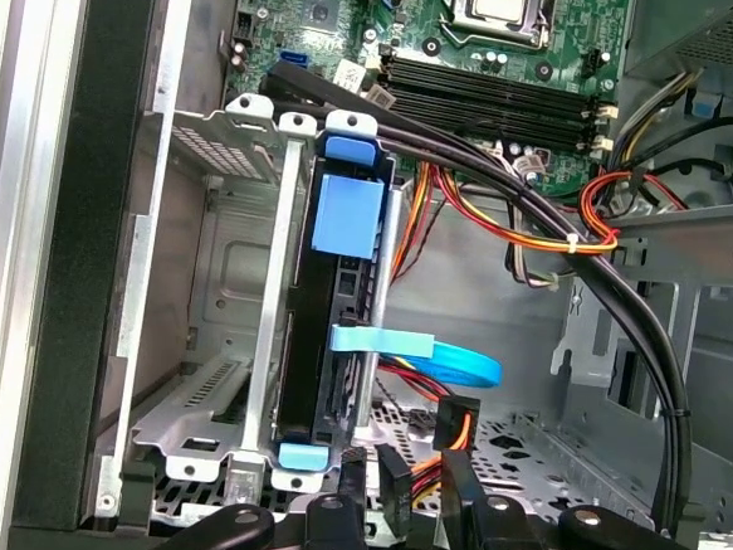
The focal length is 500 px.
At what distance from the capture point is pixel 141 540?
0.152 meters

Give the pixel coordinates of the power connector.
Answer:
[457,424]

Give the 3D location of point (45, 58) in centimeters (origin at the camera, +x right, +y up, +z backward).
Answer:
(-9.3, 6.3, -14.4)

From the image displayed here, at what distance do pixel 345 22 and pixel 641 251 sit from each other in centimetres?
22.3

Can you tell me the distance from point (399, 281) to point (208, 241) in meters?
0.124

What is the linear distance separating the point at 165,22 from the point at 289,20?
0.557 ft

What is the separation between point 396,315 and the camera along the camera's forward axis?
1.082 feet

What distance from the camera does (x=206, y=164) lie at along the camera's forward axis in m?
0.267

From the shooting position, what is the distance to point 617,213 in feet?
1.029

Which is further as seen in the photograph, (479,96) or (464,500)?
(479,96)

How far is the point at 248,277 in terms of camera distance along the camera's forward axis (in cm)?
31.9

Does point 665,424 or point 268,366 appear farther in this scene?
point 665,424

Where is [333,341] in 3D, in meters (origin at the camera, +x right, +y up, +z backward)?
(-0.010, -0.021, -0.159)

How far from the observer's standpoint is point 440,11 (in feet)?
1.019

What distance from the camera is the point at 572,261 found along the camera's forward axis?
0.805 feet

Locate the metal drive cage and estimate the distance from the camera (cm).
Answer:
(244, 340), 32.0 cm

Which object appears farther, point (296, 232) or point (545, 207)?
point (545, 207)

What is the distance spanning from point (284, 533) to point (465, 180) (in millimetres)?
261

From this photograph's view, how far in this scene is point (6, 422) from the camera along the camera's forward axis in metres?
0.144
